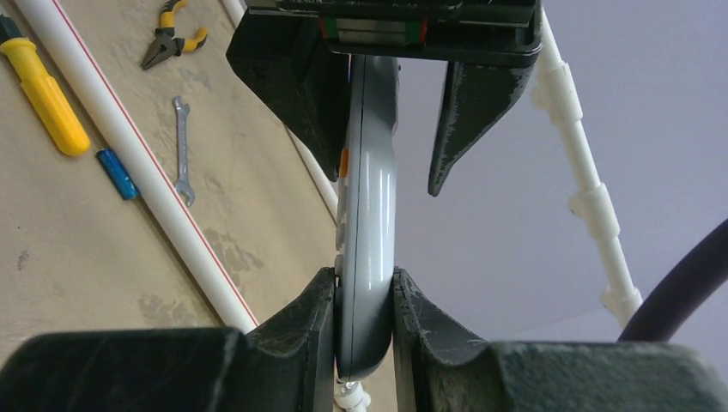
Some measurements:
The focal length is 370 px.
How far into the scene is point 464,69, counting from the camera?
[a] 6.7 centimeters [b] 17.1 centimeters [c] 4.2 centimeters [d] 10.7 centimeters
[d]
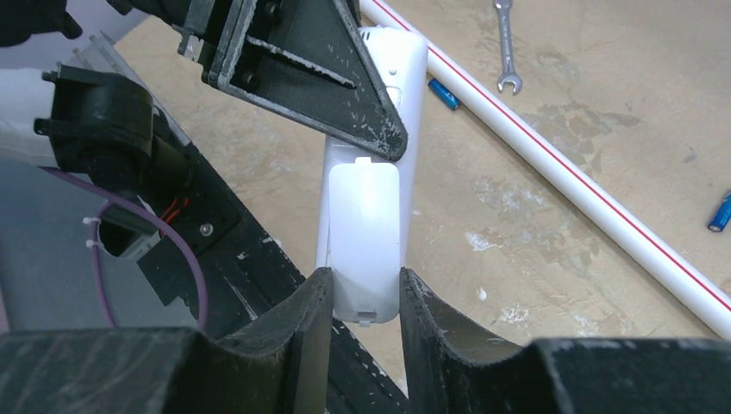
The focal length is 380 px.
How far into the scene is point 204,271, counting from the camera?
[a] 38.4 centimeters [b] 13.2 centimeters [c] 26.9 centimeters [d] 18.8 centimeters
[a]
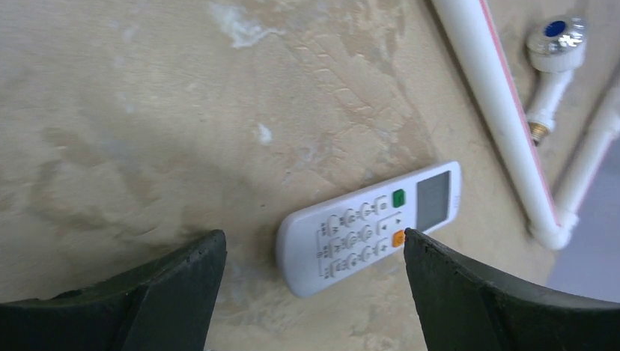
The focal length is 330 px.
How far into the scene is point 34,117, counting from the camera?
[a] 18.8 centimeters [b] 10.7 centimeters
[b]
